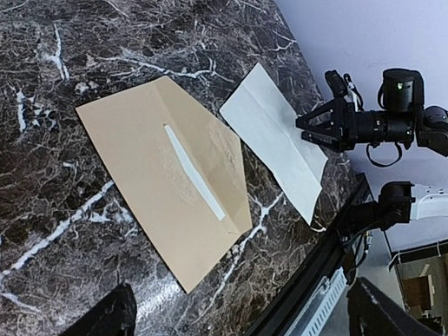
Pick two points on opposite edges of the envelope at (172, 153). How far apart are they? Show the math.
Real span ≈ 21.8 cm
Opposite edges: (134, 87), (229, 249)
Apparent span = √((229 - 134)² + (249 - 87)²) = 188 px
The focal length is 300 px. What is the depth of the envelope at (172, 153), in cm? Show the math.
Depth = focal length × real span / apparent span = 300 × 21.8 / 188 = 34.8 cm
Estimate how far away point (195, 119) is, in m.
0.348
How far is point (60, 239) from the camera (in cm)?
21.0
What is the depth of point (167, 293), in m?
0.264
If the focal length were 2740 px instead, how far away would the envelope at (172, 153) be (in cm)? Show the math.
Depth = focal length × real span / apparent span = 2740 × 21.8 / 188 = 317.7 cm
